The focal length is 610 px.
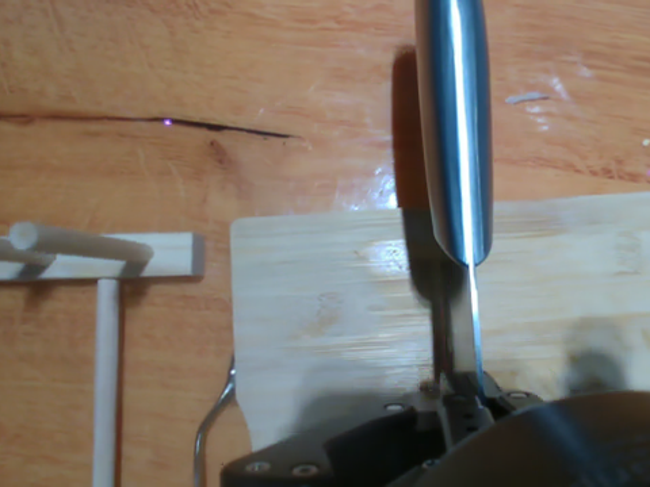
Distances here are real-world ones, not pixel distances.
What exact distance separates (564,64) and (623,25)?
1.40 inches

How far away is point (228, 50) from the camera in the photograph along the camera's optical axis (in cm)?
30.4

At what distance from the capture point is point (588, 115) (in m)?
0.290

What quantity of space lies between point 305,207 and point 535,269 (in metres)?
0.110

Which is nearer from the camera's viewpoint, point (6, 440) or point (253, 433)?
point (253, 433)

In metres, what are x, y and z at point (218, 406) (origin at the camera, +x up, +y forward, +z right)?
(-0.075, 0.284, -0.048)

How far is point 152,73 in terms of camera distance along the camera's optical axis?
0.999ft

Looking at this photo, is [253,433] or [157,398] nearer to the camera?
[253,433]

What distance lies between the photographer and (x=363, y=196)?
29.2 centimetres

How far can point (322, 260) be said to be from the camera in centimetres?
27.1

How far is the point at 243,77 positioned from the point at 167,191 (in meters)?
0.066

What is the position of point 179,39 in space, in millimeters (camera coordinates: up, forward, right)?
(99, 306, -71)

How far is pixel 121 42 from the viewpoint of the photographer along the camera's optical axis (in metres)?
0.307

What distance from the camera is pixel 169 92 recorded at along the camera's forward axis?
0.303m

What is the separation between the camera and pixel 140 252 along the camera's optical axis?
0.259 metres

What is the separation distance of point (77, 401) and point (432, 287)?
0.171m

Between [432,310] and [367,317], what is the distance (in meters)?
0.029

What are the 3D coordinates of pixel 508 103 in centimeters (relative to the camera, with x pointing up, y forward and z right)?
(6.8, 29.3, 8.9)

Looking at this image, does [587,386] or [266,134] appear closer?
[587,386]

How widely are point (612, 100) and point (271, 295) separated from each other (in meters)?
0.188

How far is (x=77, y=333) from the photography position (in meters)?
0.293
